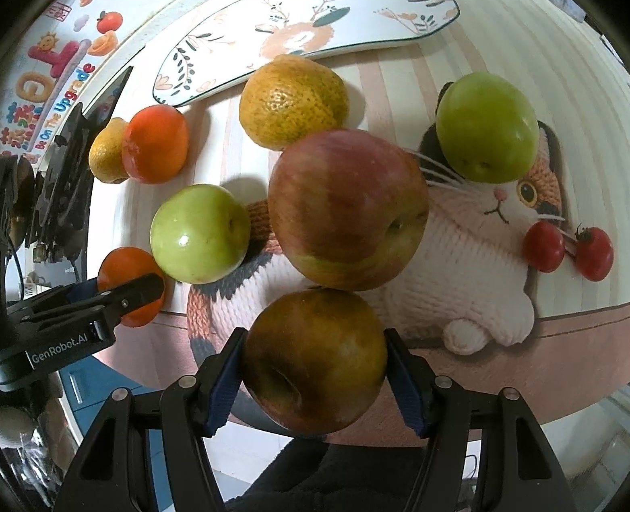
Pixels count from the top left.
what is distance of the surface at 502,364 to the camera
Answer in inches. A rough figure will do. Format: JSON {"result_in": 4}
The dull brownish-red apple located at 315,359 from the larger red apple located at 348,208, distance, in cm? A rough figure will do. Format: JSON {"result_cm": 5}
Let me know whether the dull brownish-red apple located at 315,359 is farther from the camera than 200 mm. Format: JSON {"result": false}
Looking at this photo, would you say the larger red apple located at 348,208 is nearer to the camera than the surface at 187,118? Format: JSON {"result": true}
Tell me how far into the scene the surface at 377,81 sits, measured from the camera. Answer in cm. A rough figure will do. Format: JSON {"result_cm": 13}
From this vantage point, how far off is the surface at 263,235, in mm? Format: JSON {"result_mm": 147}
